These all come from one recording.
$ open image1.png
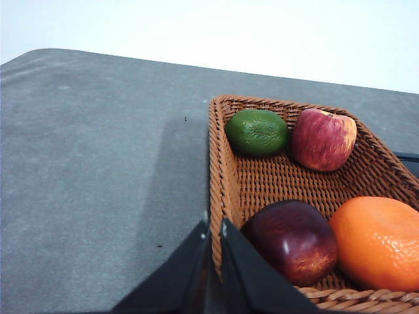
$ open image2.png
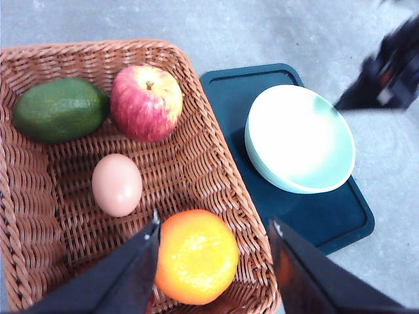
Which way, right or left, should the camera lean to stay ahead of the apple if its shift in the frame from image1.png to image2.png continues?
left

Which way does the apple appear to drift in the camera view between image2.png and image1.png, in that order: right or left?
right

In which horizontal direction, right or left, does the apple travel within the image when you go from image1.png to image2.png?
left

